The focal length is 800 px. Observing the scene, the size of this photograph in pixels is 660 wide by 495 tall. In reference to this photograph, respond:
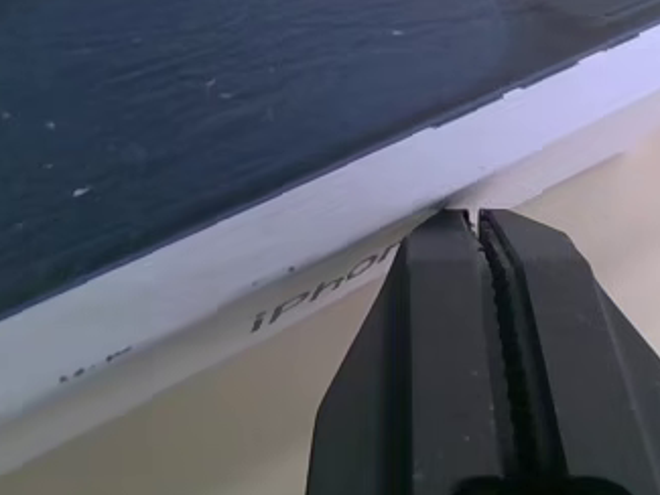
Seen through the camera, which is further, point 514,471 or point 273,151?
point 273,151

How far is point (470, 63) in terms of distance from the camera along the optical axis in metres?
0.098

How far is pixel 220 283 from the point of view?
0.082 metres

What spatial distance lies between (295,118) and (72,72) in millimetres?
24

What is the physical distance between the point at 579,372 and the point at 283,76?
4.7 centimetres

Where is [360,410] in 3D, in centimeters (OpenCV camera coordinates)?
(0.3, 1.3, 6.7)

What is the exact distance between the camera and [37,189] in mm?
81

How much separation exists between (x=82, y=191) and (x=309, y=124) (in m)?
0.025

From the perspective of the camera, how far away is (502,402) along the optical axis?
67 millimetres

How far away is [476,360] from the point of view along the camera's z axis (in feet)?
0.220

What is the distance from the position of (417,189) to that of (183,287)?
0.092ft

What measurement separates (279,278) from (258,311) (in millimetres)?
13

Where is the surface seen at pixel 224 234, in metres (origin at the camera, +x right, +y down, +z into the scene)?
(-0.011, -0.001, 0.083)

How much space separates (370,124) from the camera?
0.092 meters

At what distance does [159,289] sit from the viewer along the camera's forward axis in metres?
0.080

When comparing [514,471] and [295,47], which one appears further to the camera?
[295,47]

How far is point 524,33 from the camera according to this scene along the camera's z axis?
102 mm

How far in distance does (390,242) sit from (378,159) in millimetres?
13

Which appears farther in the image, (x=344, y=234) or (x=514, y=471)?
(x=344, y=234)

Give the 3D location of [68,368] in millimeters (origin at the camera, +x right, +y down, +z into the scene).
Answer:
(-24, 11, 76)

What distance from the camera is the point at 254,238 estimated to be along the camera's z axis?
8.4cm
